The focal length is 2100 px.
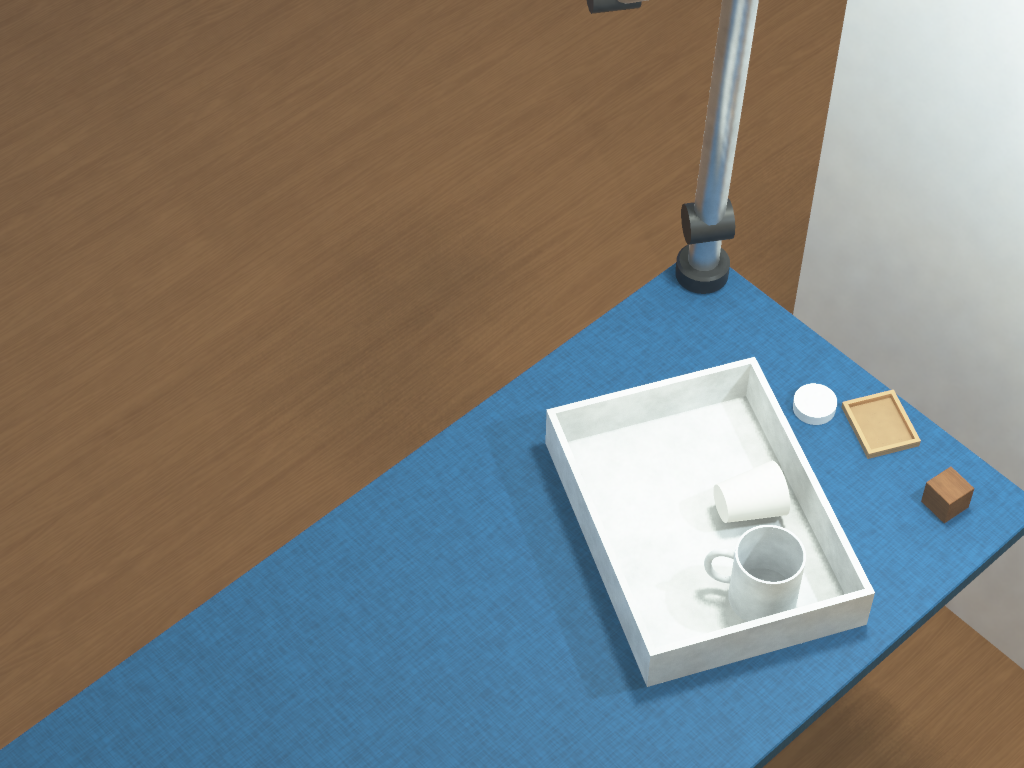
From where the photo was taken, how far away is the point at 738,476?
2760mm

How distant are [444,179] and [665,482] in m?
1.606

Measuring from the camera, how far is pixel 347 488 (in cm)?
381.6

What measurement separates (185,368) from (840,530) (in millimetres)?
1672

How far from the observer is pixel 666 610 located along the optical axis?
270.3cm

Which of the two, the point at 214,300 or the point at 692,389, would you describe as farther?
the point at 214,300

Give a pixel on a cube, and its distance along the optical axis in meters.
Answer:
(947, 494), 2.768 meters

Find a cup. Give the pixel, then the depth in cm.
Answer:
(753, 494), 273.9 cm

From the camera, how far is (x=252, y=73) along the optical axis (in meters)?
4.486

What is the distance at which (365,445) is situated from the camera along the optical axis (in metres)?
3.876

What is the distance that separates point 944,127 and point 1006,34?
0.733ft

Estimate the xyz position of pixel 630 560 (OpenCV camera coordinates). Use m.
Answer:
(0.155, 0.231, 2.750)

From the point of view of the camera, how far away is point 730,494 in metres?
2.739

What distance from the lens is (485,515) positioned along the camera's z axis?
2.796 m

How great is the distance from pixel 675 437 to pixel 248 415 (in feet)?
4.146

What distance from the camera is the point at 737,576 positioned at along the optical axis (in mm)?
2646

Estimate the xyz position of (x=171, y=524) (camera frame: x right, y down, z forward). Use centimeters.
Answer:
(-61.0, 25.2, 376.4)

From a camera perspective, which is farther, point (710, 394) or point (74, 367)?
point (74, 367)

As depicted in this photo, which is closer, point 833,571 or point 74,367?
point 833,571
